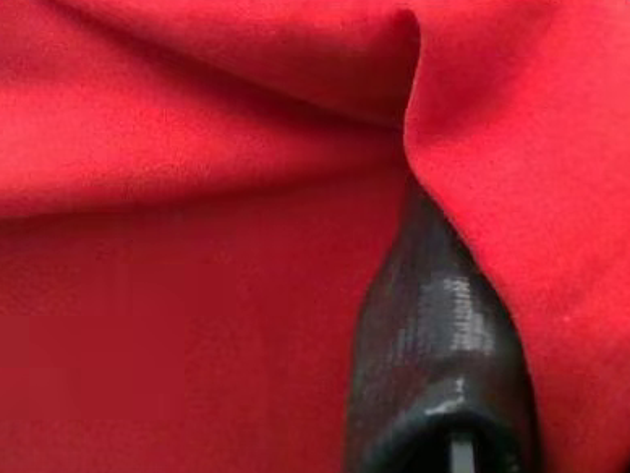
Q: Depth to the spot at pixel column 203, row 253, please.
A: 10.3 cm
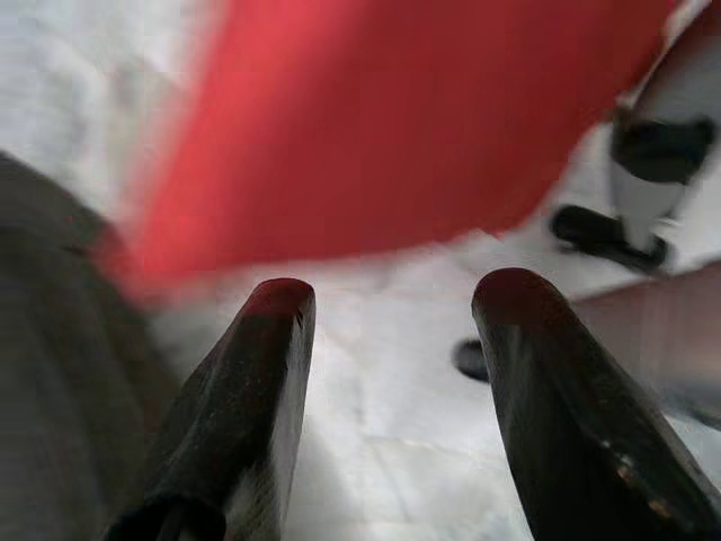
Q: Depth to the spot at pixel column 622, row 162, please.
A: 43.2 cm
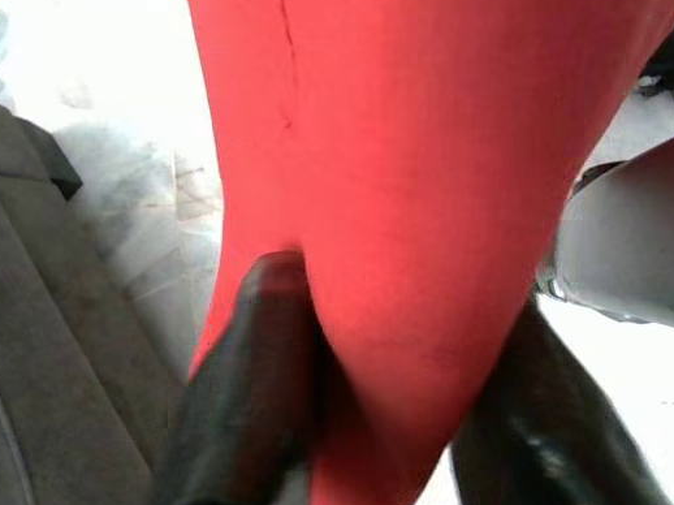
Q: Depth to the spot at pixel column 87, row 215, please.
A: 88.1 cm
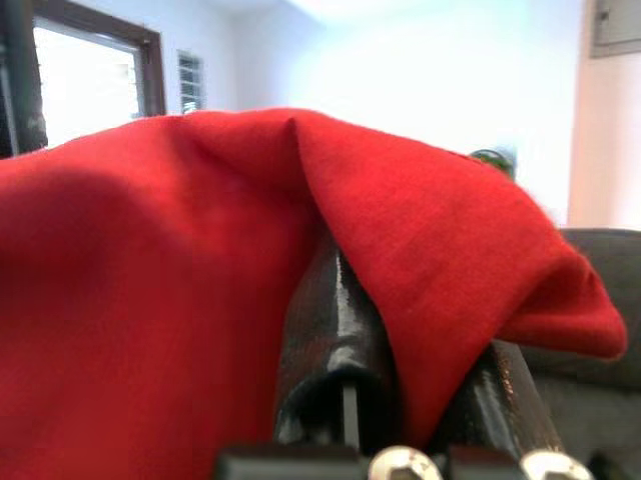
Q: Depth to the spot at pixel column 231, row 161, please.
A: 8.4 cm
